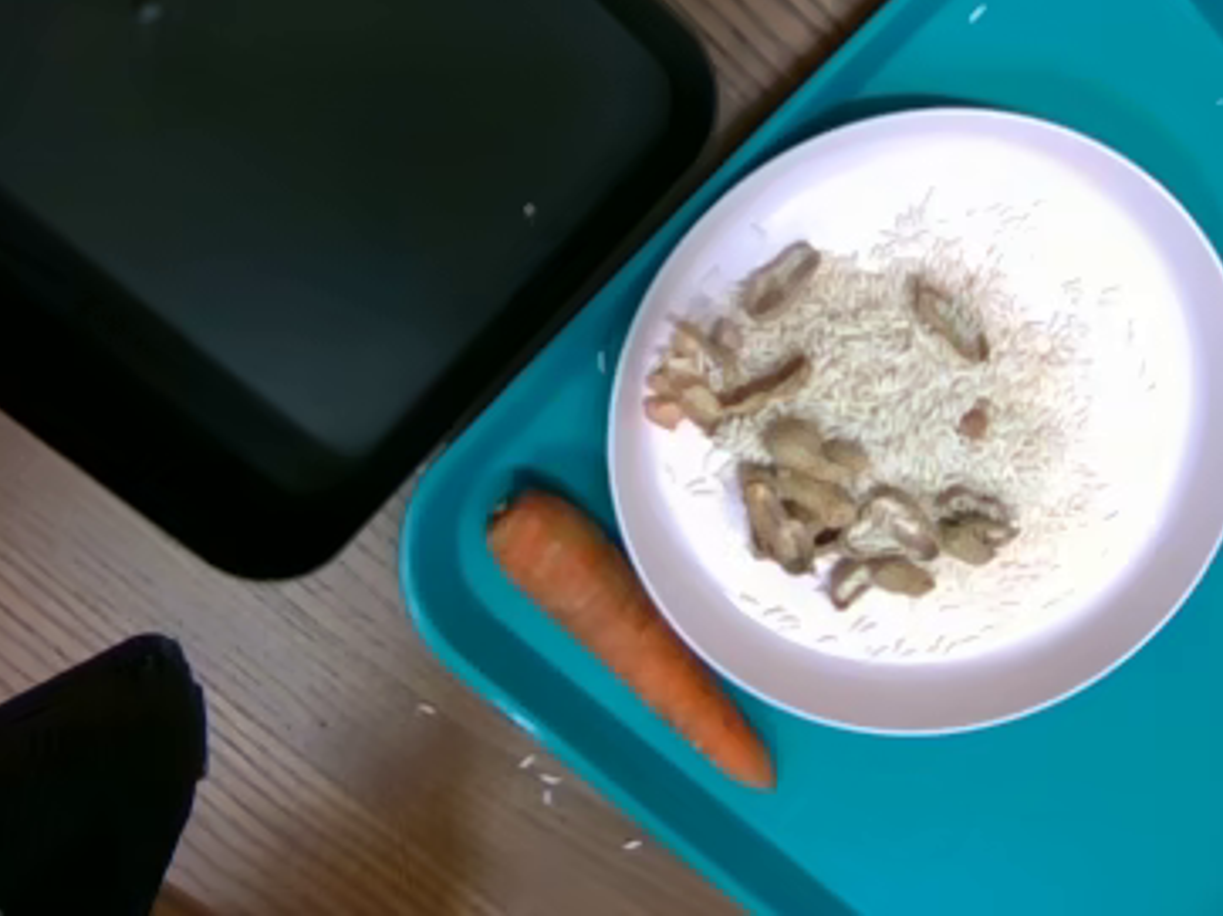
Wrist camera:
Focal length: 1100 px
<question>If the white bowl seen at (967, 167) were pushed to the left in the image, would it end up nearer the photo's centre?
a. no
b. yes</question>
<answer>b</answer>
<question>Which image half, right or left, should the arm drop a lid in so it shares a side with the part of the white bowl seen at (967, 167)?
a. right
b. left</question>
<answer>a</answer>
